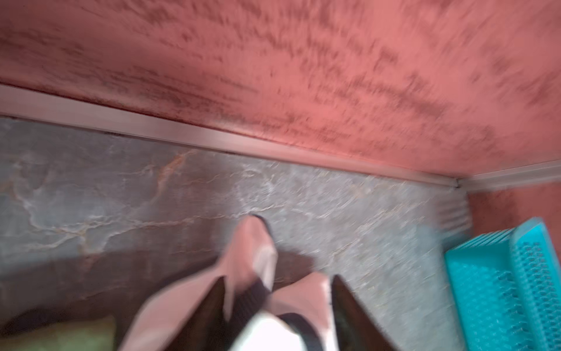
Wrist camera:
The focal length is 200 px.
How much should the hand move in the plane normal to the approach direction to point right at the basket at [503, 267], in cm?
34.6cm right, 16.6cm down.
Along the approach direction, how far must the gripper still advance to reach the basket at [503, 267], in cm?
14.3cm.
